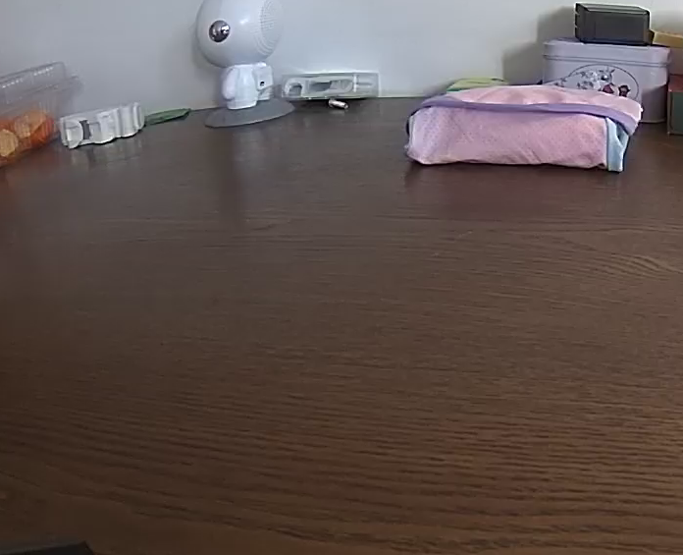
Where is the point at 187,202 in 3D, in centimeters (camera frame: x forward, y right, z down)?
(46.7, -9.9, -5.0)

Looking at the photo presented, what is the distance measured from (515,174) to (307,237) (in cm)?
14.2

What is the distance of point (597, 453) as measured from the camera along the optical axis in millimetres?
196

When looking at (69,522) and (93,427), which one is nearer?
(69,522)

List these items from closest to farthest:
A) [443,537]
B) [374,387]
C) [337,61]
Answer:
[443,537] → [374,387] → [337,61]

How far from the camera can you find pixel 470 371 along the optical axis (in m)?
0.243

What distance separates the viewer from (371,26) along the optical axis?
695 mm

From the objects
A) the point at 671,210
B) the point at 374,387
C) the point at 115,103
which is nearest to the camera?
the point at 374,387

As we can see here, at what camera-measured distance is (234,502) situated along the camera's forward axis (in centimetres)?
20.1

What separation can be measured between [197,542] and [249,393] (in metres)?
0.070

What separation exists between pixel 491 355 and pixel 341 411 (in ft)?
0.189

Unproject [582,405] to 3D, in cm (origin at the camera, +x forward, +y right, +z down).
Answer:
(21.9, 7.5, 3.9)

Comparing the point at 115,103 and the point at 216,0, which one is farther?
the point at 115,103

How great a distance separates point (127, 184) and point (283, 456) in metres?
0.379

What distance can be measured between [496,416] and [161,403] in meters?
0.118

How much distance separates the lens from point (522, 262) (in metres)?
0.320

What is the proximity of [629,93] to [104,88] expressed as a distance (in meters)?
0.599

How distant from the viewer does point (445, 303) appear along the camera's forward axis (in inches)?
11.48

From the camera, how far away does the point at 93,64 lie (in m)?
0.838

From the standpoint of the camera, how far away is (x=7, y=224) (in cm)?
51.9

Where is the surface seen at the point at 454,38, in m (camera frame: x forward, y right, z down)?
(0.668, 0.096, -0.229)

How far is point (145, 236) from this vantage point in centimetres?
42.3

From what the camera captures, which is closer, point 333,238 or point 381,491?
point 381,491
